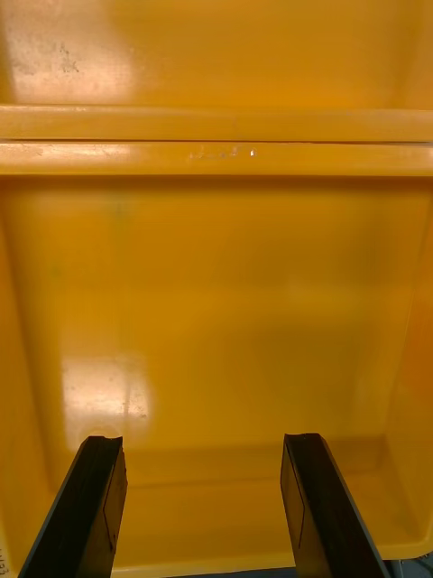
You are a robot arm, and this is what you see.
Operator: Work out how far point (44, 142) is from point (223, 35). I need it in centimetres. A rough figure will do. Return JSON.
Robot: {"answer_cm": 13}
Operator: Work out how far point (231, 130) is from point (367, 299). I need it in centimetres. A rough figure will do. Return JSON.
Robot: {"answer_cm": 18}
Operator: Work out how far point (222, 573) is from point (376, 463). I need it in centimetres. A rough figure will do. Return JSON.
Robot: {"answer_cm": 17}
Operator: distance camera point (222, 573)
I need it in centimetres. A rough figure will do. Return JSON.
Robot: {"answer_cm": 30}
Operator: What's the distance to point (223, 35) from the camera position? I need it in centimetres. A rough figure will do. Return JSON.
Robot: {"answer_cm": 21}
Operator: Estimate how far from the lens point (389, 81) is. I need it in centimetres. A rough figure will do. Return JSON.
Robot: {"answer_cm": 23}
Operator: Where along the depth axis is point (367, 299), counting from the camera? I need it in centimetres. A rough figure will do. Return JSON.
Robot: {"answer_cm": 27}
